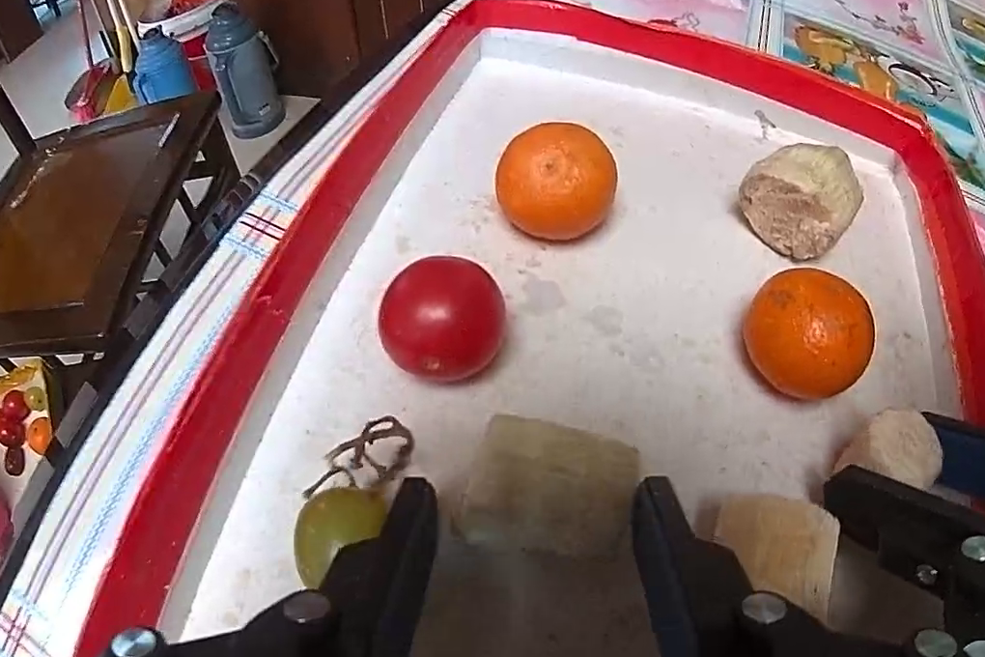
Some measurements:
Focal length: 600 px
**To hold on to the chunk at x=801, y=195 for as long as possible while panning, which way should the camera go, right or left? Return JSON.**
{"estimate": "right"}

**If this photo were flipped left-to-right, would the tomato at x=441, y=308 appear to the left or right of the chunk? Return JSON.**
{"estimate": "right"}

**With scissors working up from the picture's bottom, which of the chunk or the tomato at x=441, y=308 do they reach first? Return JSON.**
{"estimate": "the tomato"}

